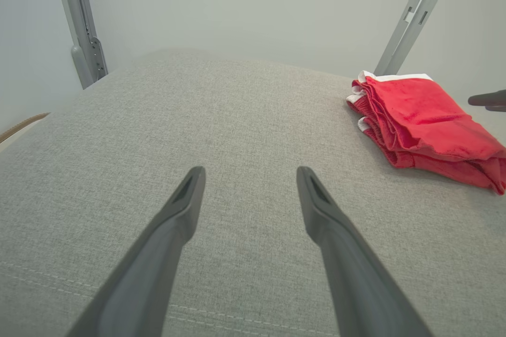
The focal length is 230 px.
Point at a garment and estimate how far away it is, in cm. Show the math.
Pixel: (426, 127)
Edges: (361, 74), (482, 187)
Span in pixels = sqrt((482 - 361)^2 + (187 - 74)^2) = 166 px
Physical span ≈ 19.7 cm
Depth = focal length * physical span / span in pixels = 230 * 19.7 / 166 = 27.3 cm
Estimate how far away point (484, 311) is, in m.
0.171
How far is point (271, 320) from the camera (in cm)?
16.1
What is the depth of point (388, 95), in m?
0.281
